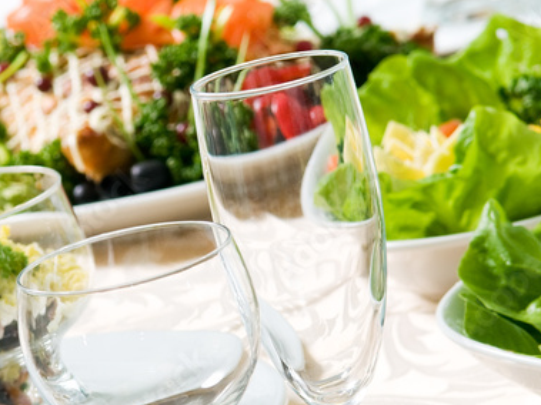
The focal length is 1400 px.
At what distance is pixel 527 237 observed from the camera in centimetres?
82

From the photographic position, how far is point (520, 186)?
3.17 ft

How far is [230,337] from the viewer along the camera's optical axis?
0.60 m

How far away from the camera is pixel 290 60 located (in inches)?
26.0

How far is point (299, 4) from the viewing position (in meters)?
1.37

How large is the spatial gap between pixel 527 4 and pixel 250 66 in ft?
3.35

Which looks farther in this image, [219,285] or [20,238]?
[20,238]

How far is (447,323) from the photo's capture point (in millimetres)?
806

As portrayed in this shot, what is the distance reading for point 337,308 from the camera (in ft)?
2.06

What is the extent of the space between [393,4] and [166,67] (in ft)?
1.79

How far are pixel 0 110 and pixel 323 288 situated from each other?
82 centimetres

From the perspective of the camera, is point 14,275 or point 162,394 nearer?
point 162,394

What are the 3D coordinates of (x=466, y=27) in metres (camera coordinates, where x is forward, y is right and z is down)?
(1.56, 0.21, -0.19)

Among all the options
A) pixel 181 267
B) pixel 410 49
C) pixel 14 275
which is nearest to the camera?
pixel 181 267

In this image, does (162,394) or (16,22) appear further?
(16,22)

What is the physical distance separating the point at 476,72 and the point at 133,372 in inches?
26.5

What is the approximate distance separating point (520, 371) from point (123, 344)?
9.1 inches

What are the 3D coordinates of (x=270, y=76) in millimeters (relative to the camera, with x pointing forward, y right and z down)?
(665, 0, -60)

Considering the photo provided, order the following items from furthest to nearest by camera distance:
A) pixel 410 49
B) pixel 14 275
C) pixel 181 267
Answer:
pixel 410 49 → pixel 14 275 → pixel 181 267

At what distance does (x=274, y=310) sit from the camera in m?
0.62

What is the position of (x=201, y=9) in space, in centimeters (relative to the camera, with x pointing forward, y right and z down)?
(138, -7, -19)

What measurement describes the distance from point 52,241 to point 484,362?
0.26 meters

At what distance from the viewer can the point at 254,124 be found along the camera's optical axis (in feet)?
2.00
